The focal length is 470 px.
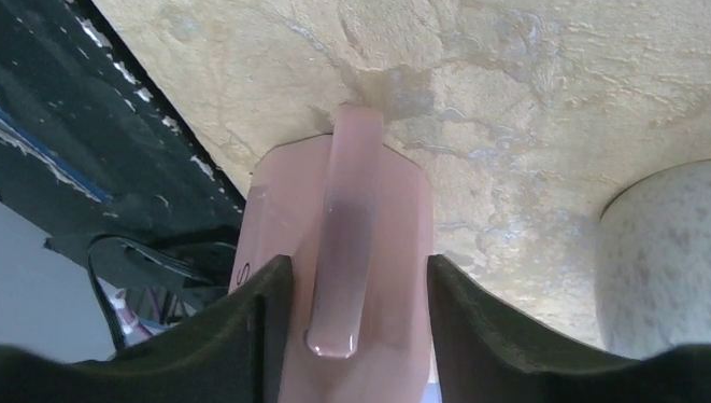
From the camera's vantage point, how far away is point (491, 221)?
0.229m

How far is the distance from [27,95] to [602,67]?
20.2 cm

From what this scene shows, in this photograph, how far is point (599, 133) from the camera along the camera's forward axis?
17.4 cm

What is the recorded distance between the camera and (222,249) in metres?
0.261

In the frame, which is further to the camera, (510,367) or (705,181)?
(705,181)

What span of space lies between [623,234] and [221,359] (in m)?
0.172

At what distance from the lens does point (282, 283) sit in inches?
4.83

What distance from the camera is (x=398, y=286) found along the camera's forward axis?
15.7cm

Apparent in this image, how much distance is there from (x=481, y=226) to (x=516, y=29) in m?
0.113

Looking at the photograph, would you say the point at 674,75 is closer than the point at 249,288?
No

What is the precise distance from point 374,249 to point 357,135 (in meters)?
0.038

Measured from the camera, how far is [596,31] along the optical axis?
0.458ft

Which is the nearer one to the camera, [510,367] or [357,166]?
[510,367]

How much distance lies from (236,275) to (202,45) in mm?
81

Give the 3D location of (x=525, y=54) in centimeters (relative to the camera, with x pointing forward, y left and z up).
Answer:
(14.8, -5.4, 4.7)

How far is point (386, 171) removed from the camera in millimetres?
177

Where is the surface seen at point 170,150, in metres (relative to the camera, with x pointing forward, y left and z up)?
(0.195, 0.077, 0.021)

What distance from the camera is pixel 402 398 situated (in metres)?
0.145

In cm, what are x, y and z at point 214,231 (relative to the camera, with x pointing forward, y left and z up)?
(25.0, 7.5, -1.6)

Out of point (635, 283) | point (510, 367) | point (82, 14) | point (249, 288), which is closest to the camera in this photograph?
point (510, 367)

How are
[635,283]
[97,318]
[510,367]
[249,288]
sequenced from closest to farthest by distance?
[510,367]
[249,288]
[635,283]
[97,318]

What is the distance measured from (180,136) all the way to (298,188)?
0.188 ft

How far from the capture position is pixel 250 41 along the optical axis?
0.499 feet
